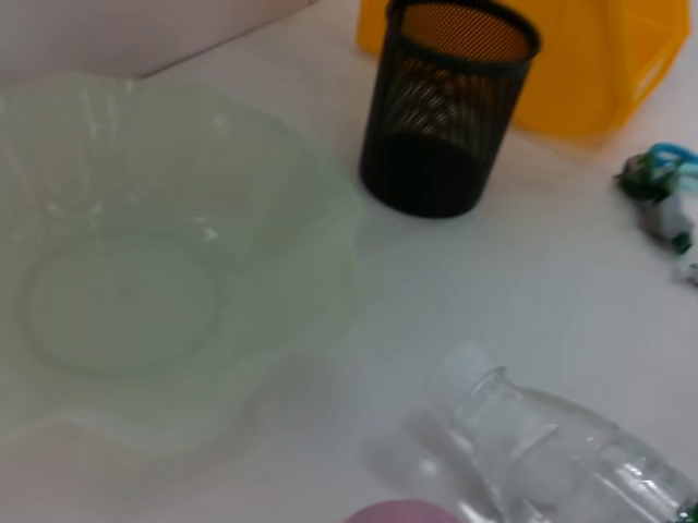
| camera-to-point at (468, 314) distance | 34.4cm |
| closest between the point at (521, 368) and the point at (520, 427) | the point at (520, 427) |
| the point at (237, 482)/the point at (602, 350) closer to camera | the point at (237, 482) |
